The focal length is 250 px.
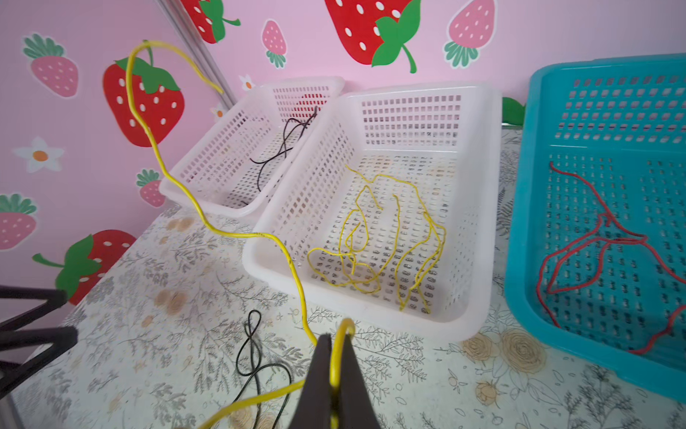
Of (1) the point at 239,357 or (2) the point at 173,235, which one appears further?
(2) the point at 173,235

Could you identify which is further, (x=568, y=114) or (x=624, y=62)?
(x=568, y=114)

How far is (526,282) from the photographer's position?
0.669 ft

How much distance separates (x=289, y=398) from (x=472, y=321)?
0.743 feet

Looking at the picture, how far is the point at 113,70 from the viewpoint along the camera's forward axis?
51.4 centimetres

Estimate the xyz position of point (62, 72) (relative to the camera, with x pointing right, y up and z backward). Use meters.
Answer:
(-0.539, 0.256, -0.451)

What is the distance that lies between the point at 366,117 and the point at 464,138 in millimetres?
169

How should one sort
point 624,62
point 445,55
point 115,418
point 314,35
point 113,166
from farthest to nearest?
1. point 113,166
2. point 314,35
3. point 445,55
4. point 115,418
5. point 624,62

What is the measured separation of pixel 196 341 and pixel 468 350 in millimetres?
369

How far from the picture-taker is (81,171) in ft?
1.64

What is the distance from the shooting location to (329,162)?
42.7 cm

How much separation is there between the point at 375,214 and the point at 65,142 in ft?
2.05

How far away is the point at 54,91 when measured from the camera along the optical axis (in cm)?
44.6

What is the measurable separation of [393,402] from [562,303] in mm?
202

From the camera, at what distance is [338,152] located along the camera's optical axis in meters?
0.45

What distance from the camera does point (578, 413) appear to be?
0.23 meters

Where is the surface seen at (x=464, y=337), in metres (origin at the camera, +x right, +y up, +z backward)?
(0.090, -0.086, -0.191)

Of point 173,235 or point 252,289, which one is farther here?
point 173,235

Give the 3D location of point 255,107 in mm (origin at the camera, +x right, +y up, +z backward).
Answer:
(-216, 247, -598)

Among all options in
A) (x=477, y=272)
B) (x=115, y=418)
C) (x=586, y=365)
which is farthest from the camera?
(x=115, y=418)

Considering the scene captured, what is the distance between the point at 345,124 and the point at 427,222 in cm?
22.8

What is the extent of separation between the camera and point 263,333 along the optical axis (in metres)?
0.35

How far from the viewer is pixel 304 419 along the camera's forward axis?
0.06 meters
